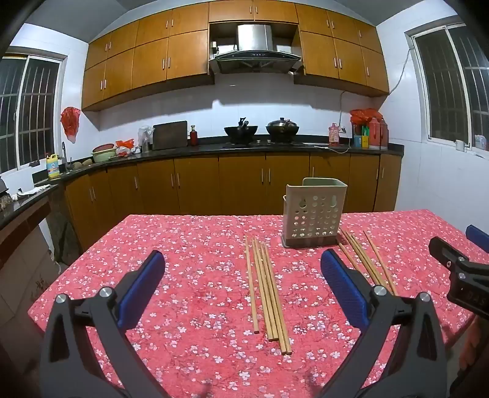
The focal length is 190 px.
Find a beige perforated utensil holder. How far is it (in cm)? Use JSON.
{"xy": [312, 214], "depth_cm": 37.2}
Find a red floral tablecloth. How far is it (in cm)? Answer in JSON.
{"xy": [198, 275], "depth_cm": 31.8}
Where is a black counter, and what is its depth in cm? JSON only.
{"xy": [244, 147], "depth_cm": 150.7}
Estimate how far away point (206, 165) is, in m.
1.484
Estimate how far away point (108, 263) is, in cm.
32.3
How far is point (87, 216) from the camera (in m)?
1.183
